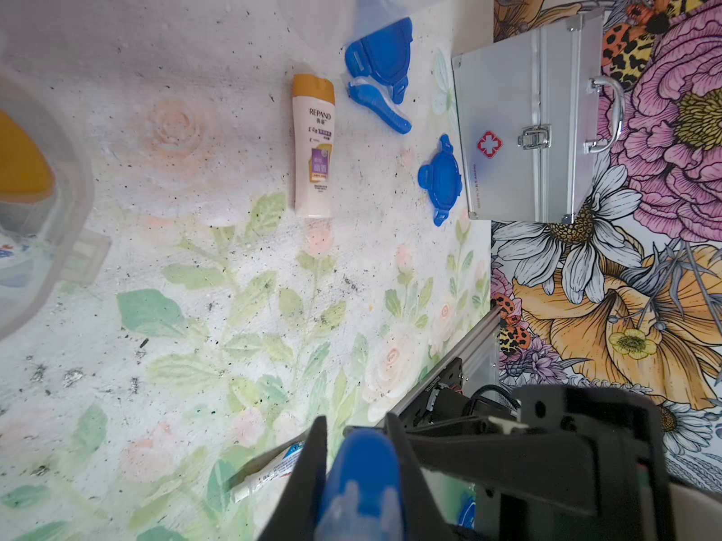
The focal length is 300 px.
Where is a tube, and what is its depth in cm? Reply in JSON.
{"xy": [312, 89], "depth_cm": 27.2}
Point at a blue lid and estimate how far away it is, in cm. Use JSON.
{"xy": [378, 55], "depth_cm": 34.2}
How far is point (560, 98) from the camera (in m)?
0.395
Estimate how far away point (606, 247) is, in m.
0.570
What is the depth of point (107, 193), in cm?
19.8
